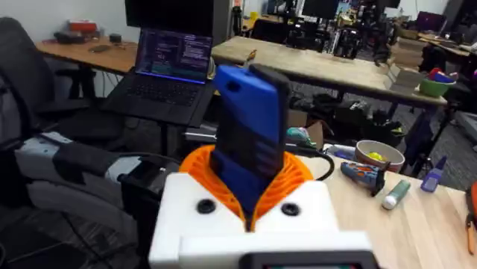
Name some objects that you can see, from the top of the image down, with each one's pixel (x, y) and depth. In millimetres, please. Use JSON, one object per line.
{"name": "black monitor", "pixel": [425, 21], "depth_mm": 4679}
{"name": "black office chair", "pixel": [276, 32], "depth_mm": 3656}
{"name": "cardboard box", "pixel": [414, 44], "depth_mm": 2115}
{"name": "black office chair", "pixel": [26, 79], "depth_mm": 1336}
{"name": "black laptop", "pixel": [168, 82], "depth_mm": 1087}
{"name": "green bowl", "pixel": [428, 87], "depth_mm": 1871}
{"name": "cardboard box", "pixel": [296, 118], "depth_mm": 1233}
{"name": "white bowl", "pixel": [390, 154], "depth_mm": 917}
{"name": "blue power tool", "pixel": [372, 177], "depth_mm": 714}
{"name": "purple bottle", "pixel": [431, 181], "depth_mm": 747}
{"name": "green white tube", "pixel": [390, 201], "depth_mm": 665}

